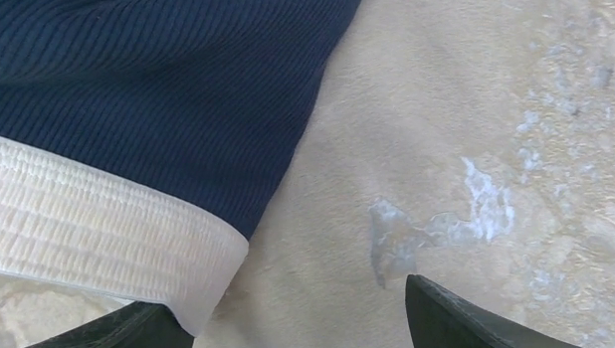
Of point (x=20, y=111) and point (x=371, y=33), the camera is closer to point (x=20, y=111).
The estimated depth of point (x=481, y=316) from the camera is 9.8 cm.
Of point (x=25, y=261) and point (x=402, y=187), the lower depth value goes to point (x=25, y=261).
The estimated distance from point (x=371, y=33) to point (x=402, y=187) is 5.9 cm.
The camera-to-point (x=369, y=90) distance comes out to 16.4 cm.
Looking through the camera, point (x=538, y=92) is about 16.2 cm away.
